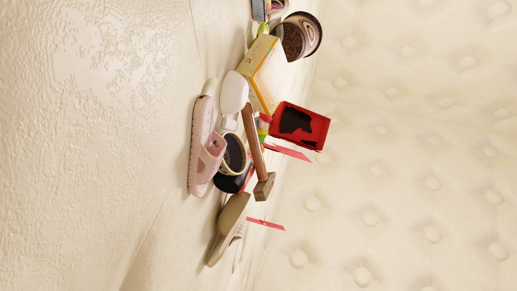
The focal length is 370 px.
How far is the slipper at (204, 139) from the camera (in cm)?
82.7
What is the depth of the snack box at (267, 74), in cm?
106.7
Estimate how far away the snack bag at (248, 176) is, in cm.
116.7
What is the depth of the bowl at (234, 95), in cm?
95.6
